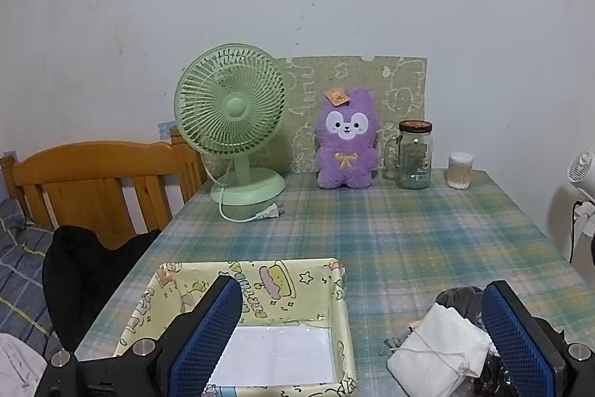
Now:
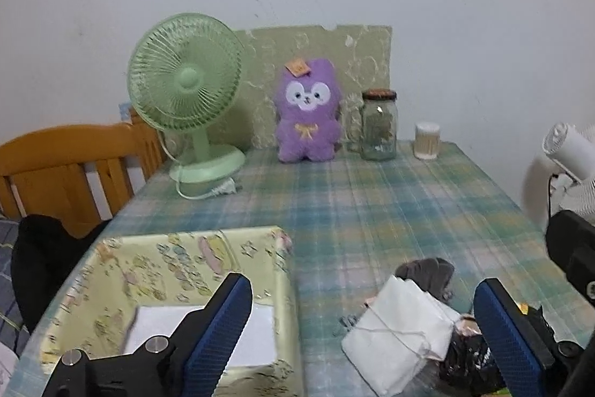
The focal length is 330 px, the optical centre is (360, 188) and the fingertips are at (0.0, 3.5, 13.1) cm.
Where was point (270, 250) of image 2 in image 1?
[327, 279]
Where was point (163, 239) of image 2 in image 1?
[224, 265]
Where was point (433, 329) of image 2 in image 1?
[472, 350]
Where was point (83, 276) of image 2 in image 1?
[146, 299]
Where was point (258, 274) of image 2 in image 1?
[312, 299]
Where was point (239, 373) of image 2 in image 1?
[312, 389]
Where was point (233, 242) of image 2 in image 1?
[292, 271]
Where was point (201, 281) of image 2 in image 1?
[258, 304]
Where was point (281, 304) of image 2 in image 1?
[344, 329]
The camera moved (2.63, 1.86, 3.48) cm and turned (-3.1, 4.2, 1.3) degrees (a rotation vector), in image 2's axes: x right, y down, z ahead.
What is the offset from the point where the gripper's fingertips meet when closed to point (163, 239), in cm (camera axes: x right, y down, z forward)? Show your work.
In image 1: (224, 265)
Lens distortion: too large to triangulate
Depth ≈ 26.9 cm
Right of the camera ≈ -18.5 cm
Down from the camera ≈ 4.7 cm
Offset = (right, down, depth) − fingertips = (-18.5, 4.7, 26.9) − (0.0, 3.5, 13.1) = (-18.5, 1.2, 13.8) cm
Between the fingers? no
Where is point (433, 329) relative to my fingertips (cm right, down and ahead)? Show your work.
In image 1: (472, 350)
Lens distortion: too large to triangulate
Depth ≈ 22.5 cm
Right of the camera ≈ 5.4 cm
Down from the camera ≈ 10.4 cm
Offset = (right, down, depth) − fingertips = (5.4, 10.4, 22.5) − (0.0, 3.5, 13.1) = (5.4, 6.9, 9.4) cm
Between the fingers? no
